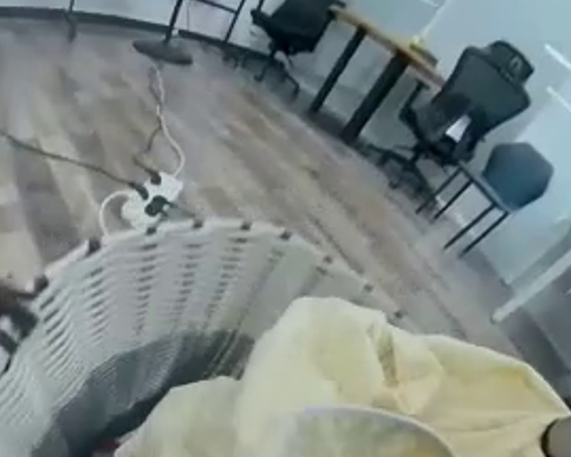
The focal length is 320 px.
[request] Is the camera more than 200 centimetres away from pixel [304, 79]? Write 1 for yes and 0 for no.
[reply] 1
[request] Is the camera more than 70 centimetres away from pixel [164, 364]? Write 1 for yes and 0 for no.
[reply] 0
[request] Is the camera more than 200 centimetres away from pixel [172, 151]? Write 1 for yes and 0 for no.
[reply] 0
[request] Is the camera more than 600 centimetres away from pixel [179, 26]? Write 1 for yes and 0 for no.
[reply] 0
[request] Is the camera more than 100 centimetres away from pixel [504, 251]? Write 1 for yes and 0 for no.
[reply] 1
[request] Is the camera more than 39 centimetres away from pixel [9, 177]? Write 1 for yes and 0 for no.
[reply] 1
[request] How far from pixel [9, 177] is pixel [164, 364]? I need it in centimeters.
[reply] 71.8
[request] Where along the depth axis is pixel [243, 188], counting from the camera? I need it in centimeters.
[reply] 113.2
